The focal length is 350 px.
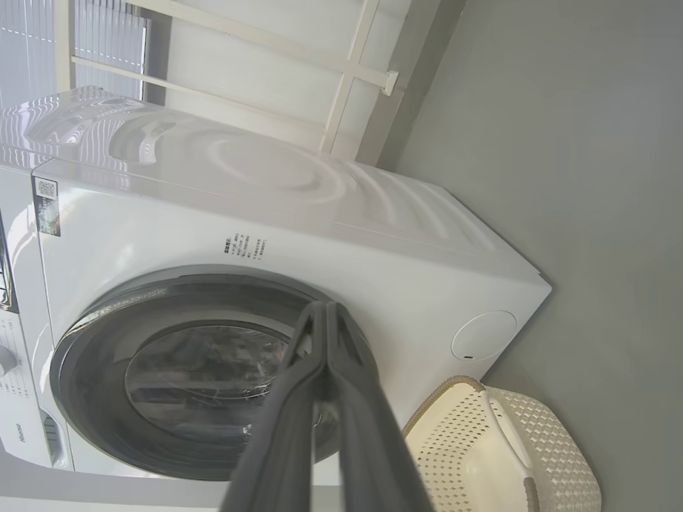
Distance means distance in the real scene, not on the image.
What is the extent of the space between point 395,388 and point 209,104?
1066 millimetres

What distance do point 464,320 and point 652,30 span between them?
0.469 meters

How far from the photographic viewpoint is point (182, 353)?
482 millimetres

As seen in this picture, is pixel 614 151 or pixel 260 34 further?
pixel 260 34

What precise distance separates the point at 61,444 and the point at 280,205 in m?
0.527

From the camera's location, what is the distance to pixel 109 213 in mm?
356

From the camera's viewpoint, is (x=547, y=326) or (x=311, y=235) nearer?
(x=311, y=235)

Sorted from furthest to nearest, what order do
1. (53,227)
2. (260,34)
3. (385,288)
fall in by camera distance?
1. (260,34)
2. (385,288)
3. (53,227)

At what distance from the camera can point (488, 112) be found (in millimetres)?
804

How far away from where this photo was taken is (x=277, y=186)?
0.527 metres

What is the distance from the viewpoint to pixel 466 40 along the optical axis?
3.154ft

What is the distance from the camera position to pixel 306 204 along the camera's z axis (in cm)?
50.4

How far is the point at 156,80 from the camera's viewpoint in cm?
108.7

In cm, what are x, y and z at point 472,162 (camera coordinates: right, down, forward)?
(28.8, -20.6, 81.5)

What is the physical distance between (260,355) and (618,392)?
468 millimetres

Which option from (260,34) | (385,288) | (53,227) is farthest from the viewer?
(260,34)

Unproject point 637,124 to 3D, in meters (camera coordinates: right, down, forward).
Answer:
(0.391, -0.174, 0.492)

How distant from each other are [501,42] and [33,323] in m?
1.016

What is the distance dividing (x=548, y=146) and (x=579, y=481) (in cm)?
50.7

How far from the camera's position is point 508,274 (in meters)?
0.523

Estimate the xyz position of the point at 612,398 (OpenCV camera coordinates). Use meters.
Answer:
(0.328, 0.173, 0.424)

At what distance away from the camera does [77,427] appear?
451mm

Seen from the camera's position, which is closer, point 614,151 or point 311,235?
point 311,235
